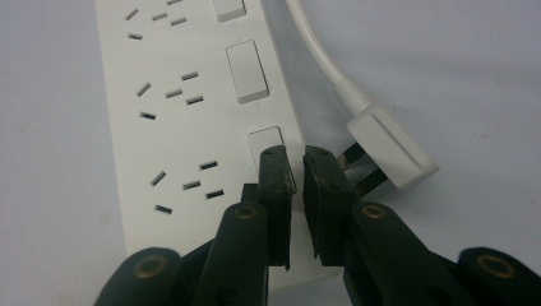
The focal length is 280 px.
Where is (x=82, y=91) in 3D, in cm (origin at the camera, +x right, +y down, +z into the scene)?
(-11.3, -3.7, 16.6)

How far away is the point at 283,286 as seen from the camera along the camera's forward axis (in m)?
0.095

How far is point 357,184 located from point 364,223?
63mm

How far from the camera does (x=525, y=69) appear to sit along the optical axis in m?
0.136

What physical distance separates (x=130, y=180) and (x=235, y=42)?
7.9 centimetres

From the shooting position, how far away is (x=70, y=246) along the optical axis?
146 millimetres

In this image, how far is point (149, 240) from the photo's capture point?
116 millimetres

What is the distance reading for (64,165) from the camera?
157 mm

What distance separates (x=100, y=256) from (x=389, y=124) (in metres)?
0.152

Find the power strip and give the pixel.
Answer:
(184,128)

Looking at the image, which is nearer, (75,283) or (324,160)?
(324,160)

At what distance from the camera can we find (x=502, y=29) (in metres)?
0.142

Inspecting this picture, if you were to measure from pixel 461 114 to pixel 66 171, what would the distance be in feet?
0.695

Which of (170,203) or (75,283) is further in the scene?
(75,283)

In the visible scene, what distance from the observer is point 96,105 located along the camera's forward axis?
16.3 cm

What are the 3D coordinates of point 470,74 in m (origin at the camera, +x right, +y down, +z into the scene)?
(0.101, -0.039, 0.139)

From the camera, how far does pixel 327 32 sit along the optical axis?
0.505 feet

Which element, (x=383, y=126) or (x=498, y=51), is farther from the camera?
(x=498, y=51)
